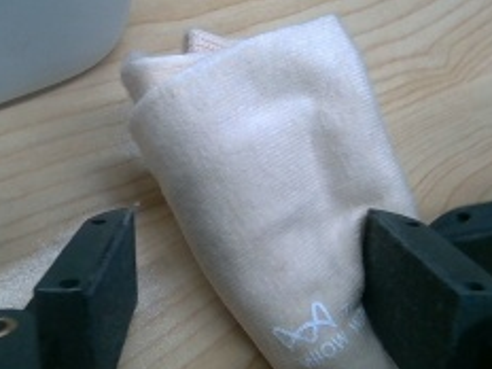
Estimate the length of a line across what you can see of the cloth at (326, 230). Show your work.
Physical size: about 4.6 cm
Edge pixels: (211, 282), (410, 193)
Size in the image = sqrt((410 - 211)^2 + (282 - 193)^2) = 218 px
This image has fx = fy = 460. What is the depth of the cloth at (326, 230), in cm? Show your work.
Depth = focal length * physical size / size in the image = 460 * 4.6 / 218 = 9.7 cm
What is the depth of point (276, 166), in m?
0.096
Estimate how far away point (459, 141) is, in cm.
16.1
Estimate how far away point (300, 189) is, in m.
0.098
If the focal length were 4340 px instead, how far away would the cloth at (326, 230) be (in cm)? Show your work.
Depth = focal length * physical size / size in the image = 4340 * 4.6 / 218 = 91.6 cm
